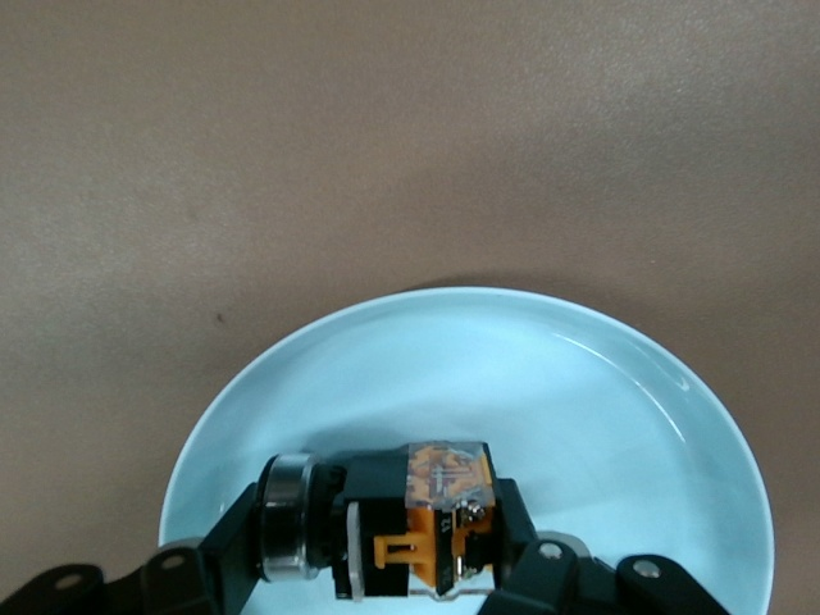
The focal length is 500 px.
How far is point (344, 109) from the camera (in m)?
0.139
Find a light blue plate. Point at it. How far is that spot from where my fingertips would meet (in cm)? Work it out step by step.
Where the fingertips would meet: at (382, 500), depth ≈ 16.4 cm
Light blue plate: at (628, 460), depth ≈ 15.5 cm
Ahead = object depth − fingertip depth = 15.5 − 16.4 = -0.9 cm
Right of the fingertips ≈ 7.8 cm
Down from the fingertips ≈ -1.6 cm
Total distance = √(ahead² + right² + down²) = √((-0.9)² + 7.8² + (-1.6)²) = 8.0 cm
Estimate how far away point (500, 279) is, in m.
0.149
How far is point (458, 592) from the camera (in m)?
0.128
